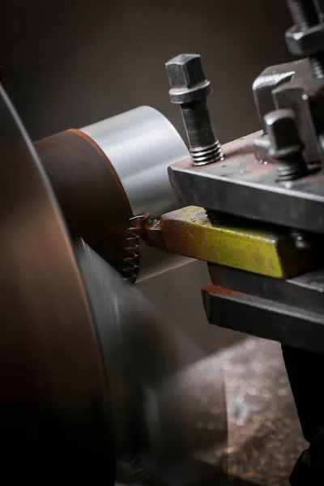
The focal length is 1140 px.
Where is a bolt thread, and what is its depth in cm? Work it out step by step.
Location: (206, 154)
Edge pixels: (191, 157), (222, 151)
Size in the image = √((222 - 191)² + (157 - 151)²) = 32 px
Physical size ≈ 1.3 cm
Depth = focal length · physical size / size in the image = 1140 · 1.3 / 32 = 46.3 cm
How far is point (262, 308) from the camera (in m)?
0.46
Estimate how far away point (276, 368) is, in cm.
70.4
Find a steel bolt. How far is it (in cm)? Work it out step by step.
Location: (193, 107)
Edge pixels: (181, 54), (208, 163)
Size in the image = √((208 - 181)² + (163 - 54)²) = 112 px
Physical size ≈ 4.7 cm
Depth = focal length · physical size / size in the image = 1140 · 4.7 / 112 = 47.8 cm
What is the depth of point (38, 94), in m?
0.65
